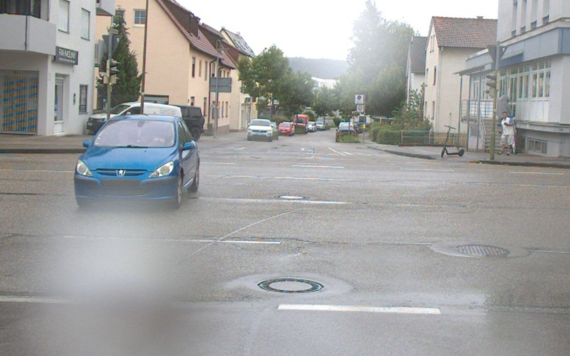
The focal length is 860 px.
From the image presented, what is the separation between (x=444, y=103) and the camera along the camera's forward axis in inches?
2731

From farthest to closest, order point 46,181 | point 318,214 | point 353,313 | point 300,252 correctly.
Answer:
point 46,181, point 318,214, point 300,252, point 353,313

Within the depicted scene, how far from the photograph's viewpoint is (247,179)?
19886 millimetres

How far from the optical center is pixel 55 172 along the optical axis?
20.6 meters

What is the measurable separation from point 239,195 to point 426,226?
485 centimetres

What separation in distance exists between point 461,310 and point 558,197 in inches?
406

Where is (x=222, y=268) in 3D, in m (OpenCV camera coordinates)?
(-0.71, 0.99, 9.91)

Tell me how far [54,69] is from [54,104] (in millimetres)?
1426

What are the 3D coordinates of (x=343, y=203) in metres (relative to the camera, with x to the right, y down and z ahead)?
(1.09, 0.46, 15.91)

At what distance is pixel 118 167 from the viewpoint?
1443cm

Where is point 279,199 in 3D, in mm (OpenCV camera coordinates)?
(-112, 391, 16530)

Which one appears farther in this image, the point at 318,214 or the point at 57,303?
the point at 318,214

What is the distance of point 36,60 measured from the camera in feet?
117

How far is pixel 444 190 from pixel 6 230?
9.22m

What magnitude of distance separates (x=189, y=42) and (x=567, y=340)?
56.3 metres

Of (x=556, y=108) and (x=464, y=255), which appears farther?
(x=556, y=108)

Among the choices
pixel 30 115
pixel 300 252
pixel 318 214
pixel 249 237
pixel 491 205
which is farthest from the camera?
pixel 30 115

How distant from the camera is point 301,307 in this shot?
318 inches

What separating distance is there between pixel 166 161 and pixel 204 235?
2.83m

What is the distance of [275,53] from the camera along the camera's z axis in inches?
2892

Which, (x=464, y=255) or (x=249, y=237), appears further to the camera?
(x=249, y=237)

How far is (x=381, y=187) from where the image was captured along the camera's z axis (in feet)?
62.3

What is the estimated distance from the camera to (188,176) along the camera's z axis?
15.5 metres
